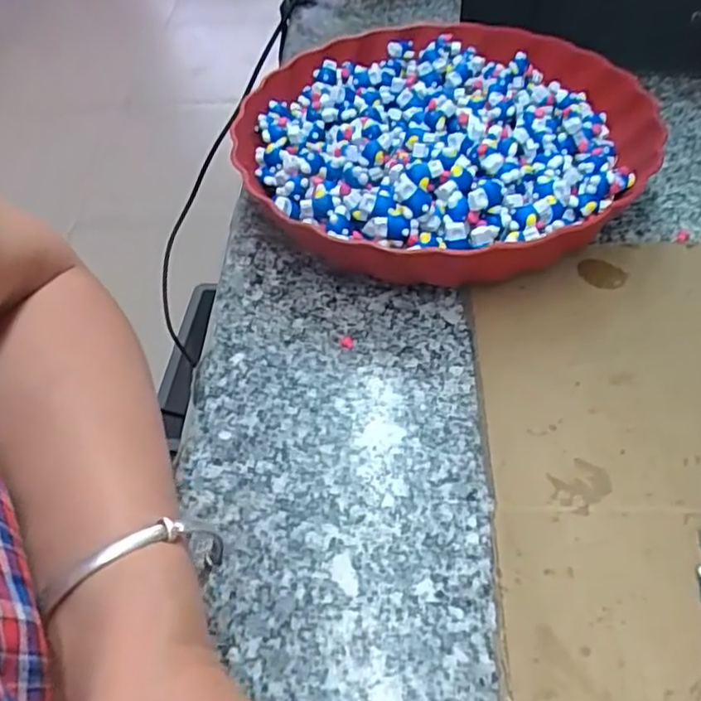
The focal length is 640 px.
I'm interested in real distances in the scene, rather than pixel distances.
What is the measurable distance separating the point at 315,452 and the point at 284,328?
8.0 centimetres

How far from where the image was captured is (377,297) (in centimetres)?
35.9

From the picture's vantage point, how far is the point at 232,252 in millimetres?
387

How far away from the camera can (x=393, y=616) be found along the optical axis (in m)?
0.247

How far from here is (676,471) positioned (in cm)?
27.7

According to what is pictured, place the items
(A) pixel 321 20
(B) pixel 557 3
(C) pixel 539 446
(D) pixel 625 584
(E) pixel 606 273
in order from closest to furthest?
(D) pixel 625 584 → (C) pixel 539 446 → (E) pixel 606 273 → (B) pixel 557 3 → (A) pixel 321 20

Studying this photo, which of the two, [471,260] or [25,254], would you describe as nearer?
[25,254]

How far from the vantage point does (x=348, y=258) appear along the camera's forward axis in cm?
33.2

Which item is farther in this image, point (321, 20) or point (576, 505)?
point (321, 20)

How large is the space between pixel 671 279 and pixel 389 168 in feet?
0.548

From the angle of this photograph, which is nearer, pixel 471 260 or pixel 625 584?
pixel 625 584

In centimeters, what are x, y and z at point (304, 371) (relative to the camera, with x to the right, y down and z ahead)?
(-2.3, 1.1, 32.7)

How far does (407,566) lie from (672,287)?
0.215 meters

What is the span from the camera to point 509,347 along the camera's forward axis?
12.88 inches

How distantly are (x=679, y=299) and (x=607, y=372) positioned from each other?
0.072 metres

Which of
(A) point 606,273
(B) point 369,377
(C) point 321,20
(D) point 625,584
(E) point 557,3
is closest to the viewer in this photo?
(D) point 625,584

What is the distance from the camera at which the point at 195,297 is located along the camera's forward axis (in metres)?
1.256

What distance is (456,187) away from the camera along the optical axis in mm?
315

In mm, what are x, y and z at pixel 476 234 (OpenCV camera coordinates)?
(62, -57, 315)

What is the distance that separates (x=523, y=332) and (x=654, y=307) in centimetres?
7.6

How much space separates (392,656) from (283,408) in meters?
0.123

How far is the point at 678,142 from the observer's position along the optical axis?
441mm

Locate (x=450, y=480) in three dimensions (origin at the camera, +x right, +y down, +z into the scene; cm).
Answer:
(4.4, 5.7, 28.4)
